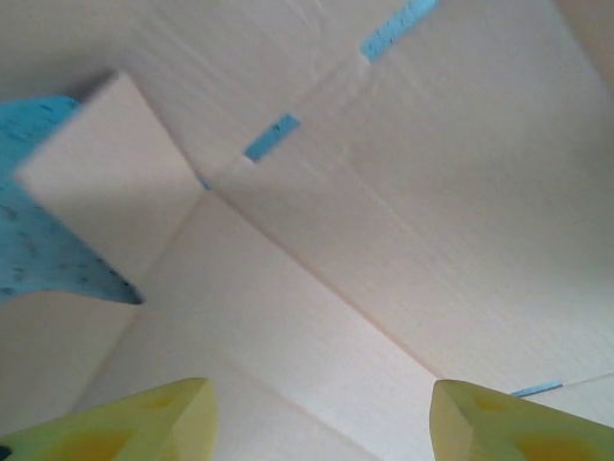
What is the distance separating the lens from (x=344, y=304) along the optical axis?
0.559 feet

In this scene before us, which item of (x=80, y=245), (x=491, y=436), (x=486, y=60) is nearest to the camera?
(x=491, y=436)

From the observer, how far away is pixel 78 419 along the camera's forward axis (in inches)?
2.84

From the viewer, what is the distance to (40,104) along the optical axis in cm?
13.6

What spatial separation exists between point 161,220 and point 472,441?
10.4 cm

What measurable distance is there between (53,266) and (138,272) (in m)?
0.02

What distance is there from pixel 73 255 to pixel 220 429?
0.07 m

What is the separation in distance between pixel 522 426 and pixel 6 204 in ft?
0.43

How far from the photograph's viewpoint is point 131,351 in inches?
5.12

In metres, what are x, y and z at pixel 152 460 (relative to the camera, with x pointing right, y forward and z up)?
(-0.021, 0.062, -0.031)

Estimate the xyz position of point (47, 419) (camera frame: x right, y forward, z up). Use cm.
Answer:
(-6.4, 11.4, -4.7)

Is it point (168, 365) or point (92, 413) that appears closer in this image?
point (92, 413)

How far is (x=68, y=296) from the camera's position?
0.408 feet

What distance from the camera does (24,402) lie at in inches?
4.40

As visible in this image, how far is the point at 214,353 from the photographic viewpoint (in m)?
0.14

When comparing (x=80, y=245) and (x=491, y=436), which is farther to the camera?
(x=80, y=245)

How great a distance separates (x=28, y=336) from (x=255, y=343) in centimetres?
6.4

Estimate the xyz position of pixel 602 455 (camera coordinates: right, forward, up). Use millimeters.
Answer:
(41, 61, -31)

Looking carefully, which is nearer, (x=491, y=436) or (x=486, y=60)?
(x=491, y=436)

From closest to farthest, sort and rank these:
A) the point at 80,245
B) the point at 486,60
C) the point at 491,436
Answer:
1. the point at 491,436
2. the point at 486,60
3. the point at 80,245

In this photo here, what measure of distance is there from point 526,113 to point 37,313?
0.444 feet

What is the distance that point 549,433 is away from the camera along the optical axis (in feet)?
0.22

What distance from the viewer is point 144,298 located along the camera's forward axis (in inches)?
5.36
